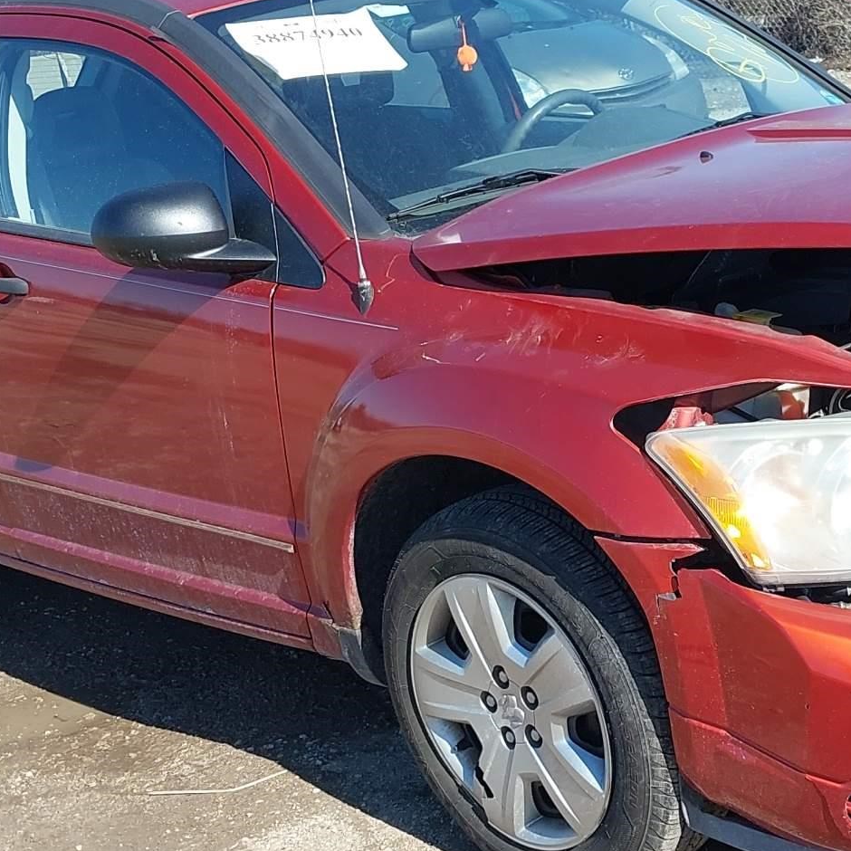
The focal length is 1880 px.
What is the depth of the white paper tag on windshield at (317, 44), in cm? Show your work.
Endpoints: (226, 27), (407, 65)
Physical span ≈ 40.5 cm
Apparent span = sqrt((407 - 226)^2 + (65 - 27)^2) = 185 px
Distance from the camera = focal length * physical span / apparent span = 1880 * 40.5 / 185 = 411.6 cm
